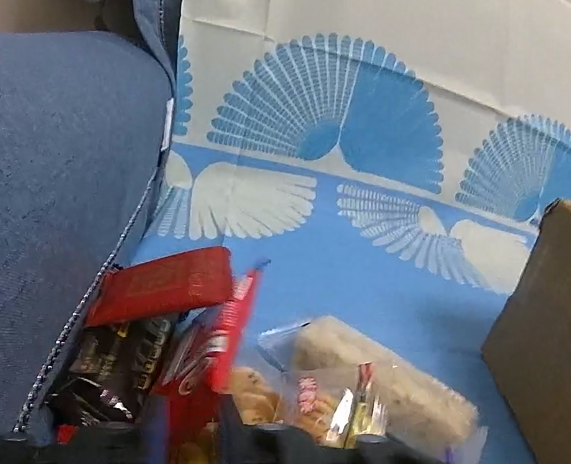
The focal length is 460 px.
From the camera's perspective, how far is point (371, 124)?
0.522m

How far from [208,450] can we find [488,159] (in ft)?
1.704

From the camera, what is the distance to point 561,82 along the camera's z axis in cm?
54.5

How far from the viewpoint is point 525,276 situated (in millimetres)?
300

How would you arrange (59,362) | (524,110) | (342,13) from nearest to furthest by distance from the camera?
1. (59,362)
2. (342,13)
3. (524,110)

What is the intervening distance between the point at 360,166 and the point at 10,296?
0.453 metres

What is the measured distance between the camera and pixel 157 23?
453 millimetres

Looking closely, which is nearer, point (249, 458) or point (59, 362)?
point (249, 458)

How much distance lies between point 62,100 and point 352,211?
369mm

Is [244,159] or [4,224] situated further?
[244,159]

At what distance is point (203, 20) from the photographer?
0.459 meters

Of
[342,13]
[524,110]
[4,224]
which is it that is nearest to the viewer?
[4,224]

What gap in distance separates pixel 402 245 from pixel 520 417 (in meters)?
0.246

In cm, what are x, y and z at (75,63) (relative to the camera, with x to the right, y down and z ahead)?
(-12.6, -11.0, 25.6)

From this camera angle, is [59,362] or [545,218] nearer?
[59,362]

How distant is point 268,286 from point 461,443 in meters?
0.187

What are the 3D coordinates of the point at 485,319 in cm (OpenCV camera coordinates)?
(18.2, 7.1, 38.1)

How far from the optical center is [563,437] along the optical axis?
0.723 ft

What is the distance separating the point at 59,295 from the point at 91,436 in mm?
107

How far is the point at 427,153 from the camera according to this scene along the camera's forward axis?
1.760 feet

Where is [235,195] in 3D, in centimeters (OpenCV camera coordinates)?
(-5.2, -3.9, 48.7)

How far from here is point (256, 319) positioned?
305 mm

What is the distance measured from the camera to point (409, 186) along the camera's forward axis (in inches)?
21.28
